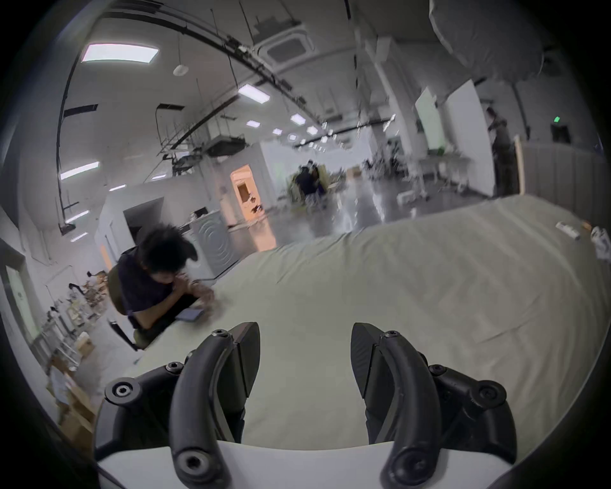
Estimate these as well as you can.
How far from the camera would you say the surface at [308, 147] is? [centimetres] About 682.9 cm.
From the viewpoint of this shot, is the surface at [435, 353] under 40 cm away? Yes.
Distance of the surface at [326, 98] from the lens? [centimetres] About 582.8 cm.
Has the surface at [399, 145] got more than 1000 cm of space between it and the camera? No.
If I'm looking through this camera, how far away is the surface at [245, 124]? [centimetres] About 615.7 cm.
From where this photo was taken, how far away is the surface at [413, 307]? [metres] About 0.362 m.
